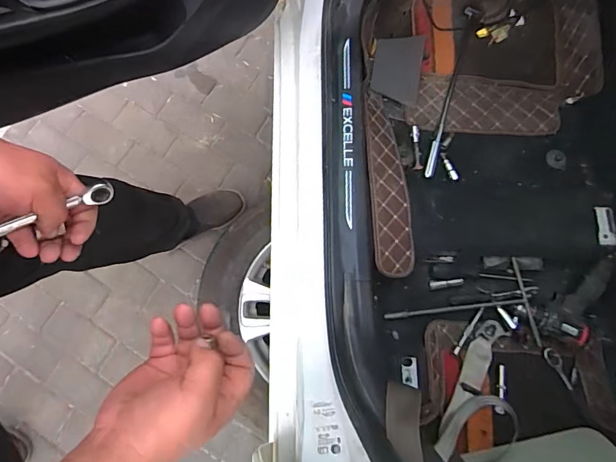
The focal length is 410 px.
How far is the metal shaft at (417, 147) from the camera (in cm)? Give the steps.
Endpoints: (414, 125), (417, 170)
Physical size ≈ 10.6 cm
Size in pixels = √((417 − 414)² + (170 − 125)²) = 45 px
Distance from the camera = focal length × physical size / size in pixels = 410 × 10.6 / 45 = 96.6 cm
